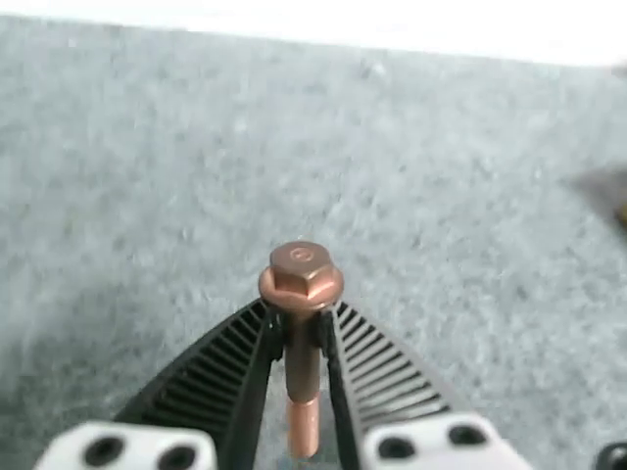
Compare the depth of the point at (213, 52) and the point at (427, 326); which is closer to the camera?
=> point at (427, 326)
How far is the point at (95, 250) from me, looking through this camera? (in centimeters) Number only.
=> 21.6
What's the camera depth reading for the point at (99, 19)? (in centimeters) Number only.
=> 33.2
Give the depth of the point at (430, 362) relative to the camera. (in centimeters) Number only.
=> 21.1
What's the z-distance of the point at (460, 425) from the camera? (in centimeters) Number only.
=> 7.4
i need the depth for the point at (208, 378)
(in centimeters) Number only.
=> 9.2
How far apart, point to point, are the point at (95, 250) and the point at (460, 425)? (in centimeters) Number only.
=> 19.4
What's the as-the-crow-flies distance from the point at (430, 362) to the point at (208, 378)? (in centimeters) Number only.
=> 14.6
